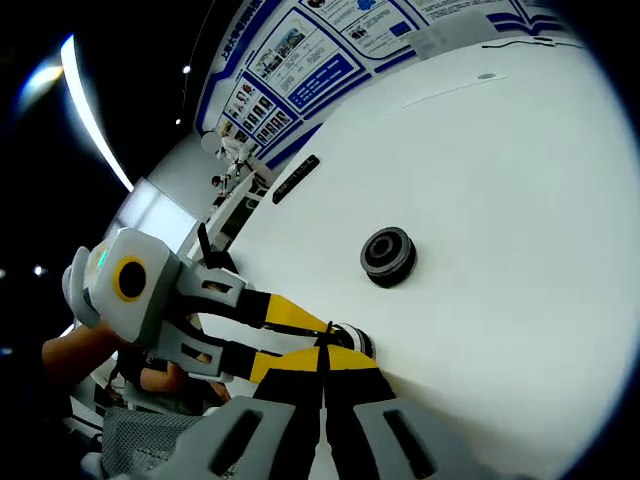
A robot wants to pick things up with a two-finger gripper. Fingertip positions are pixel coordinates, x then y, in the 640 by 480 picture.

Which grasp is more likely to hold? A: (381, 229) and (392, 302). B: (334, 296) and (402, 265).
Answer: A

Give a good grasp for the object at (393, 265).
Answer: [[360, 286], [421, 232]]

